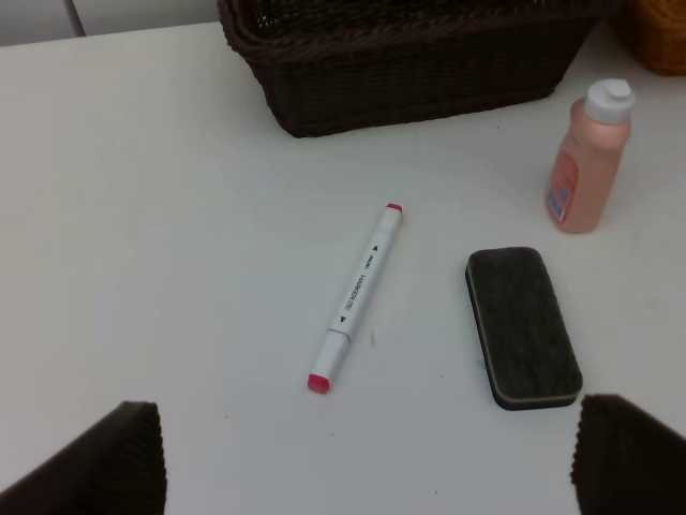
| depth reading for the spot at pixel (175, 292) | 47 centimeters |
| the spot at pixel (177, 359) camera range | 43 centimeters |
| further back: the spot at pixel (475, 108) or the spot at pixel (234, 334) | the spot at pixel (475, 108) |
| estimated depth of the spot at pixel (296, 258) | 48 centimeters |
